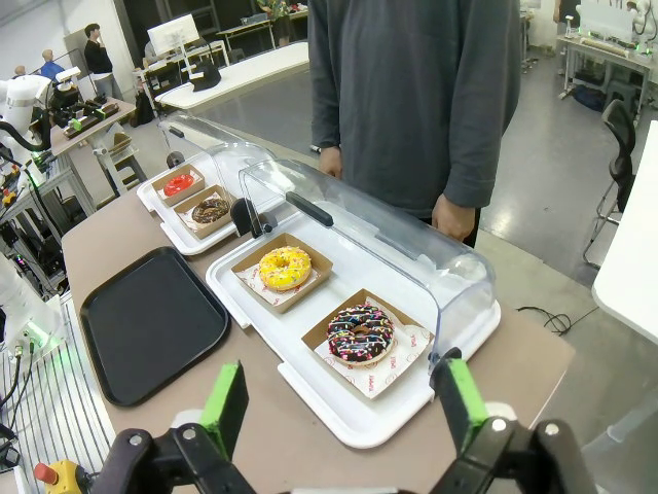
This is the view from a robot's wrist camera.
Given the surface at (606, 213) and the surface at (289, 416), return the one closer to the camera.
The surface at (289, 416)
Looking at this photo, what's the depth of the surface at (131, 152)?
2.45 metres
Find the depth of the surface at (345, 51).
0.63 metres
What's the camera's distance to the surface at (557, 77)?
3.69 metres
How far is the surface at (345, 51) located from the surface at (150, 228)?
0.62 metres
dist the surface at (570, 238) to the surface at (606, 213)?
0.42 metres
